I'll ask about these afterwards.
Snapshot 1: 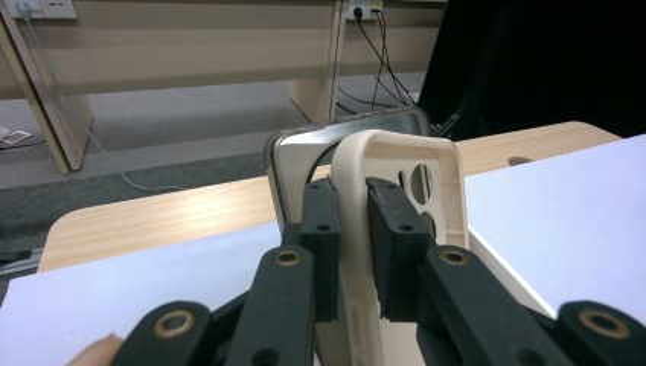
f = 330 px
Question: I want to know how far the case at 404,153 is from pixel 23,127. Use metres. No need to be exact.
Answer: Straight line: 2.2 metres.

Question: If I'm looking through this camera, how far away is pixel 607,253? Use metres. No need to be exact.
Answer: The camera is 0.3 metres from pixel 607,253.

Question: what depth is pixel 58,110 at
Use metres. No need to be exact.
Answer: Approximately 1.4 metres.

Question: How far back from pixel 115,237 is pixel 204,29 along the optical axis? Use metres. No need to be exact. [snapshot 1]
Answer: It's 1.0 metres deeper.

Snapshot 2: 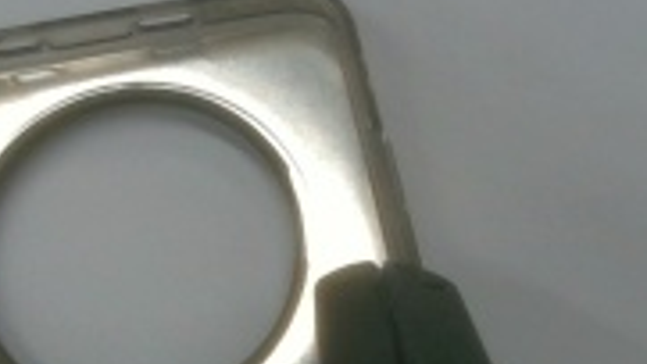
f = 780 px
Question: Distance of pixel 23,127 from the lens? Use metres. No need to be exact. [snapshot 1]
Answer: It's 1.7 metres away.

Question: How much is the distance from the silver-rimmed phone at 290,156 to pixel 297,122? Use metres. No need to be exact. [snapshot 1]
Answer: About 1.9 metres, straight-line.

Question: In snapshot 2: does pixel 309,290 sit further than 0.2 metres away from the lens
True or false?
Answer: false

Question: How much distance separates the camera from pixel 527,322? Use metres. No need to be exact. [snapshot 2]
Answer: It's about 0.1 metres away.

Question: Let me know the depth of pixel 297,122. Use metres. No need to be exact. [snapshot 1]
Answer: Around 2.0 metres.

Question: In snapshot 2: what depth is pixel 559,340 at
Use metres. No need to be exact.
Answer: 0.1 metres from the camera.

